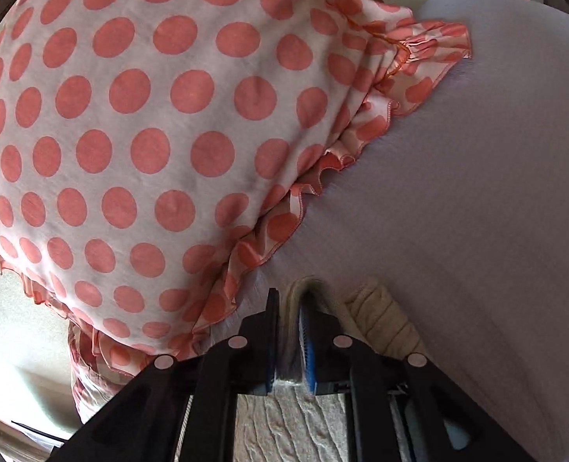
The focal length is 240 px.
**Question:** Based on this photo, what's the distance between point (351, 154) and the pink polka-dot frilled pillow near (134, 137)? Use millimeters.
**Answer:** 146

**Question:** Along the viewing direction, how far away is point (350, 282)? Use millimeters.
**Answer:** 134

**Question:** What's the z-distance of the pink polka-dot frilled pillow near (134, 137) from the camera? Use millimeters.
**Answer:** 118

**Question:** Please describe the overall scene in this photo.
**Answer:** A white pillow with reddish-pink polka dots and a frilled edge lies on a smooth greyish-mauve surface. In front of it, the dark jaws of a gripper are positioned around a piece of beige, ribbed fabric. A pale area is visible at the left edge of the photo.

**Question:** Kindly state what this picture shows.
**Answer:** The picture shows a dark gripper at a piece of beige ribbed fabric, beside a frilled polka-dot pillow on a greyish surface.

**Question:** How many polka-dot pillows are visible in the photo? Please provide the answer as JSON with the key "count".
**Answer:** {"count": 1}

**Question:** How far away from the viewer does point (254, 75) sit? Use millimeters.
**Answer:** 124

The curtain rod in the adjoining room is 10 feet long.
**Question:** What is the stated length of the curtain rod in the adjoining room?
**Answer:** The curtain rod is stated to be 10 feet long.

